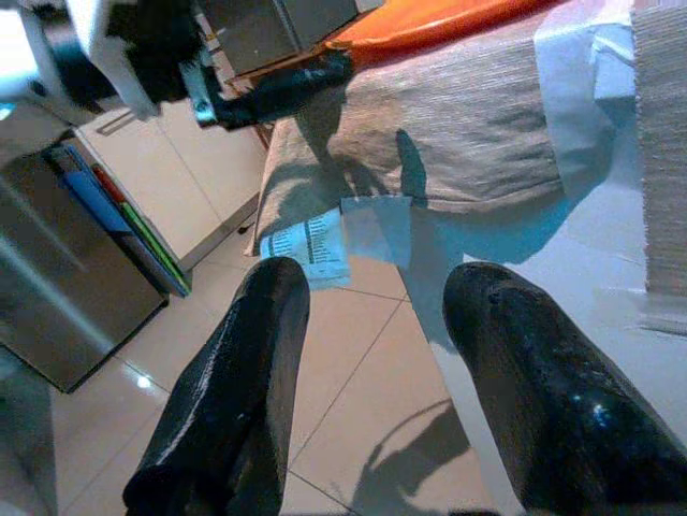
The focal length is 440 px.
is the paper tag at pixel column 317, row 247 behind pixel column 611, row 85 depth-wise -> Yes.
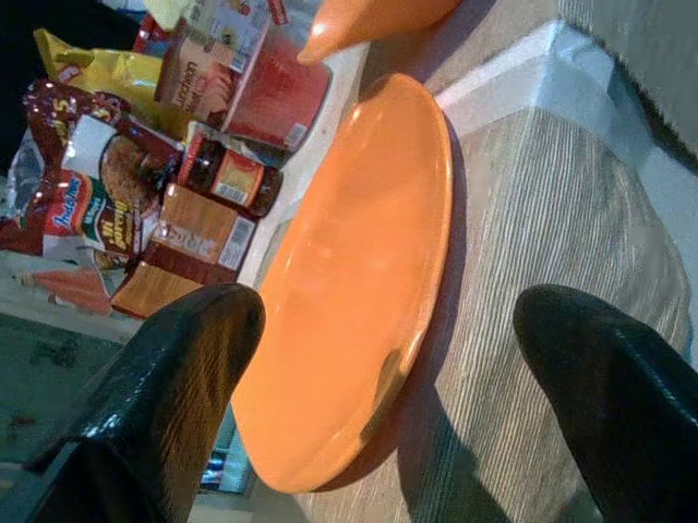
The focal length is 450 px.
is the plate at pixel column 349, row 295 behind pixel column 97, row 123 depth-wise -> No.
